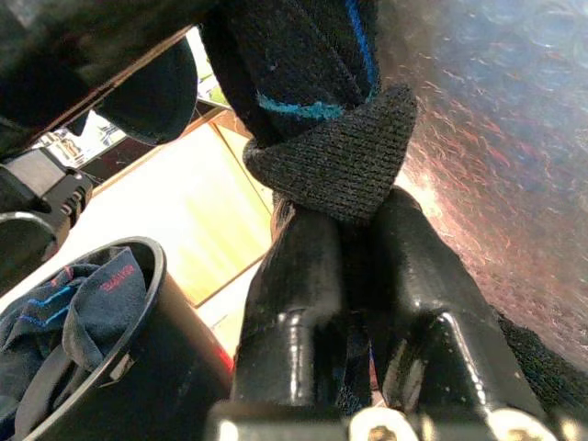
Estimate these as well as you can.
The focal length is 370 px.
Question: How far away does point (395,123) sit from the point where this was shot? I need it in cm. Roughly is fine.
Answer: 7 cm

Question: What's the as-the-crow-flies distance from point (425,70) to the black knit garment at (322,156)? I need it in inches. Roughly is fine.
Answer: 2 in

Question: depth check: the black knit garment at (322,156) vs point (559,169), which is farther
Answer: point (559,169)

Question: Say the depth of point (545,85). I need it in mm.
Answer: 81 mm

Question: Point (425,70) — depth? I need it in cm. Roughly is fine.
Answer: 10 cm

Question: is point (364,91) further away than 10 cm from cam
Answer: no

